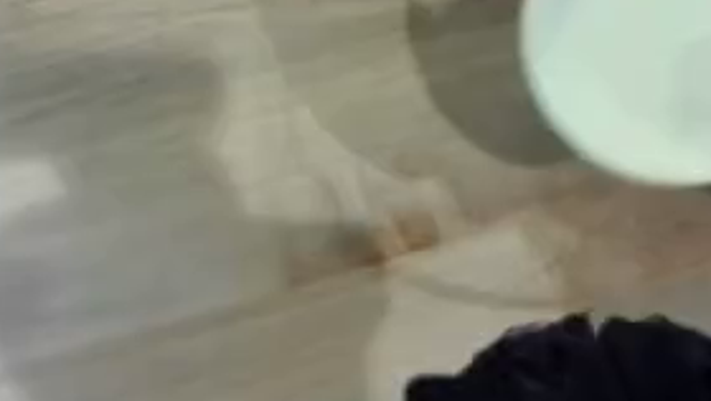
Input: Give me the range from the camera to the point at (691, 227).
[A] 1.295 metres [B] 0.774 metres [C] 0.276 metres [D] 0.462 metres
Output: [D]
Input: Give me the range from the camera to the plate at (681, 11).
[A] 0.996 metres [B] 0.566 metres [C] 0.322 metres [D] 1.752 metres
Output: [C]
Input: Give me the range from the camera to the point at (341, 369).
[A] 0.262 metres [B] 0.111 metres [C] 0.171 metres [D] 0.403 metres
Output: [D]
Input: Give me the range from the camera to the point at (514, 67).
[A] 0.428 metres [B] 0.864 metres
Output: [A]
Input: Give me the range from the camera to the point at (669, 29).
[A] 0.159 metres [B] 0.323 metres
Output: [B]
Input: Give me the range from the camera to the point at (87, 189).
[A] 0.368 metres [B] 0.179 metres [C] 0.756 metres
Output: [A]
